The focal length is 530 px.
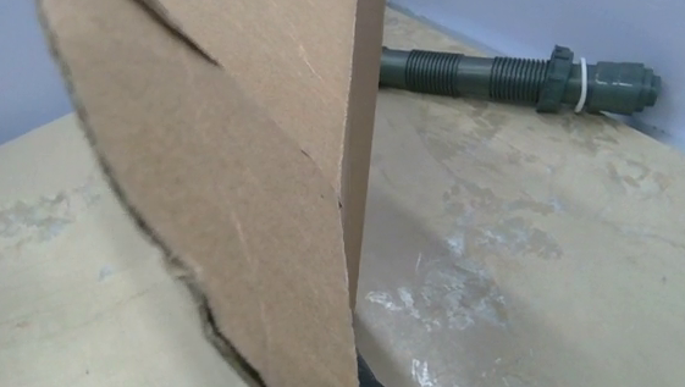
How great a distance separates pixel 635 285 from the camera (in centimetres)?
41.9

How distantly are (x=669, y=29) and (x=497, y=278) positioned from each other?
0.301m

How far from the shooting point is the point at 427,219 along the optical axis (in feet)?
1.658

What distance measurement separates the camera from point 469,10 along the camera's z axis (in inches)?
29.00

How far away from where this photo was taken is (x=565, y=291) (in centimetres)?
42.5

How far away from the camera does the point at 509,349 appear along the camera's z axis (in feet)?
1.297

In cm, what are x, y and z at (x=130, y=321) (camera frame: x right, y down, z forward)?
(-19.3, 11.7, 47.1)

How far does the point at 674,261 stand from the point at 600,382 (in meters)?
0.134

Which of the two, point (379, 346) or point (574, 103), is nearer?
point (379, 346)

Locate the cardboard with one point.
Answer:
[239,161]

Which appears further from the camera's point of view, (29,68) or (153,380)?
(29,68)

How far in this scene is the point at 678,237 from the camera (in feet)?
1.463

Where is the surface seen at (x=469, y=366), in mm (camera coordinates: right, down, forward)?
(96, 131, 390)

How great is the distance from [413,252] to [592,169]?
0.654 feet

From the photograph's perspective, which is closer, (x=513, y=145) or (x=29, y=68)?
(x=513, y=145)

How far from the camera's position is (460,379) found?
15.14 inches

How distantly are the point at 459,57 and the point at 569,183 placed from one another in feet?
0.637

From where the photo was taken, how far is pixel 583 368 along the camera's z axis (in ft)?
1.233
